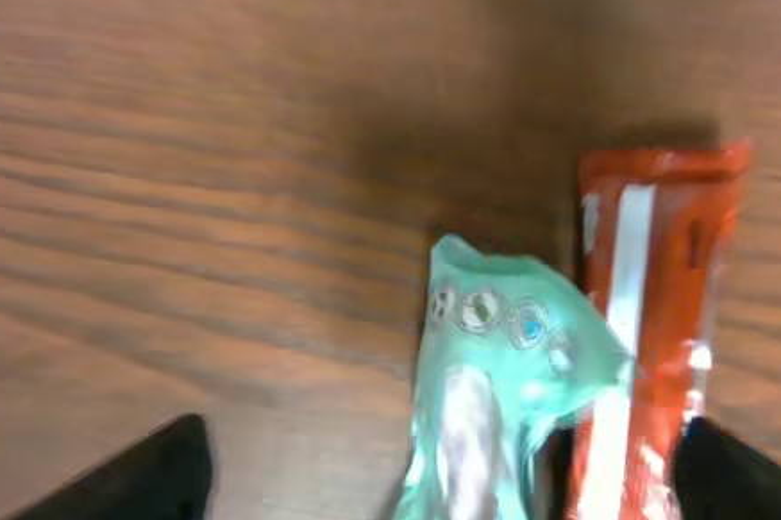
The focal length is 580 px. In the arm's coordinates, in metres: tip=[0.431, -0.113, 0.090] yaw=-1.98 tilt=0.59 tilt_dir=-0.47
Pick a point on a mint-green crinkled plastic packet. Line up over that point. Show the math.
Mint-green crinkled plastic packet: at (519, 358)
Going straight down, the gripper lands at: (425, 403)
Offset right in the image ≈ 0.024 m
Offset up in the image ≈ 0.013 m
Image right, in the arm's axes = (cos(yaw), sin(yaw)) = (cos(-1.98), sin(-1.98)) = (-0.398, -0.917)
Image up, in the arm's axes = (-sin(yaw), cos(yaw)) = (0.917, -0.398)
Move = offset right × image right + offset up × image up = 0.024 × (-0.398, -0.917) + 0.013 × (0.917, -0.398) = (0.002, -0.027) m
New position = tip + move = (0.431, -0.113) + (0.002, -0.027) = (0.433, -0.140) m
Length of the move = √(0.002² + (-0.027)²) = 0.027 m
Lined up before moving (within 0.02 m)? 0.027 ≥ 0.02, so no
